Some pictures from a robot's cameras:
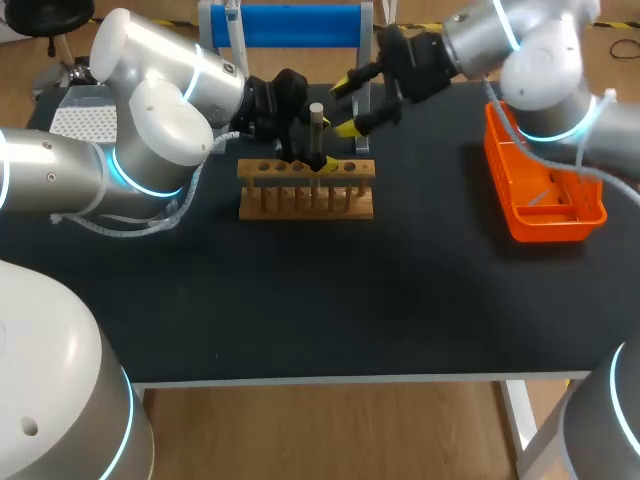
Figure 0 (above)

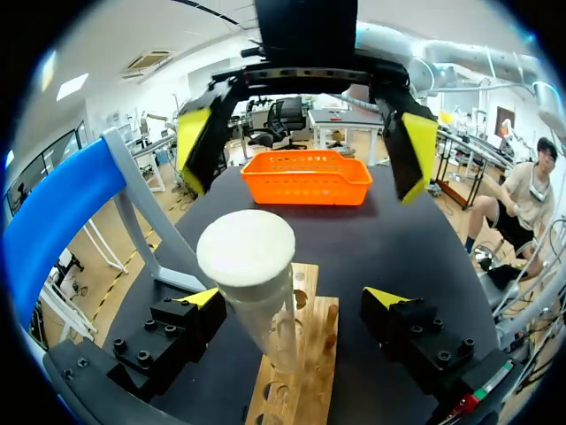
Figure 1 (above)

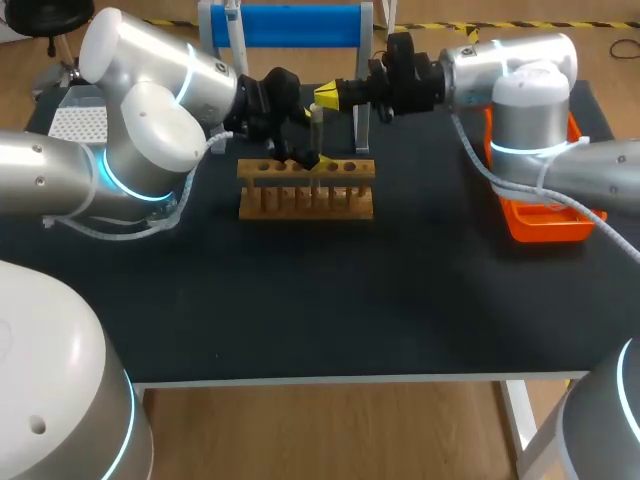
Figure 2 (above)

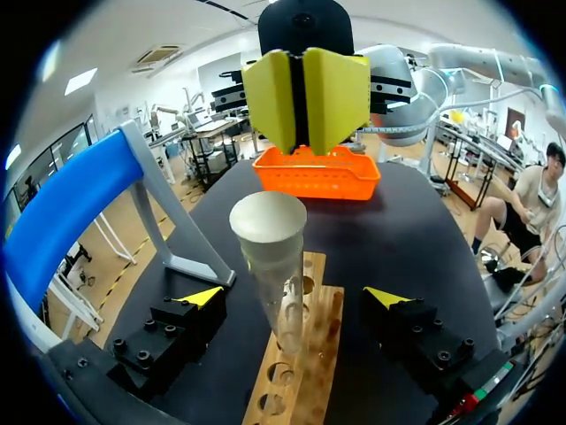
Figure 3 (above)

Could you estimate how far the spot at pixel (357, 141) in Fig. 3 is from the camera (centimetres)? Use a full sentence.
Measured from the camera, the spot at pixel (357, 141) in Fig. 3 is 258.1cm away.

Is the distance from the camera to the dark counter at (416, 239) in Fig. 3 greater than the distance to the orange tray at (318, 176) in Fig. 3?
No.

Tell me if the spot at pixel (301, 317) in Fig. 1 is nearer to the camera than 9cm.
No.

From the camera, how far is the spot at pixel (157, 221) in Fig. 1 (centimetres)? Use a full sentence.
From where the picture was taken, the spot at pixel (157, 221) in Fig. 1 is about 17.4cm away.

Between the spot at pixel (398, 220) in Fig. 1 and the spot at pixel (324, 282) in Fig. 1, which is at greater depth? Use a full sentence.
Given the spot at pixel (398, 220) in Fig. 1 and the spot at pixel (324, 282) in Fig. 1, the farther one from the lens is the spot at pixel (398, 220) in Fig. 1.

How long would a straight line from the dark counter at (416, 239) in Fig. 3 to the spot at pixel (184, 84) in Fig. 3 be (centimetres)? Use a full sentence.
A string stretched from the dark counter at (416, 239) in Fig. 3 to the spot at pixel (184, 84) in Fig. 3 would measure 657.6cm.

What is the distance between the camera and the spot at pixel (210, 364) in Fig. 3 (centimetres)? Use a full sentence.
Relative to the camera, the spot at pixel (210, 364) in Fig. 3 sits at a depth of 17.9cm.

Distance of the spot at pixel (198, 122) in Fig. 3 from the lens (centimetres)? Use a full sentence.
The distance from the camera to the spot at pixel (198, 122) in Fig. 3 is 174.0cm.

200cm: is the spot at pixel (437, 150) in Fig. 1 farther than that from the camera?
Yes.

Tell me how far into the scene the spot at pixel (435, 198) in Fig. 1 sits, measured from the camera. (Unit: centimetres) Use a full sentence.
The distance from the camera to the spot at pixel (435, 198) in Fig. 1 is 174.5cm.

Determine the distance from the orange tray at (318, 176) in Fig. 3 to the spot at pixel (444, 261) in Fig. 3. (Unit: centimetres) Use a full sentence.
Between the orange tray at (318, 176) in Fig. 3 and the spot at pixel (444, 261) in Fig. 3, the distance is 31.7cm.

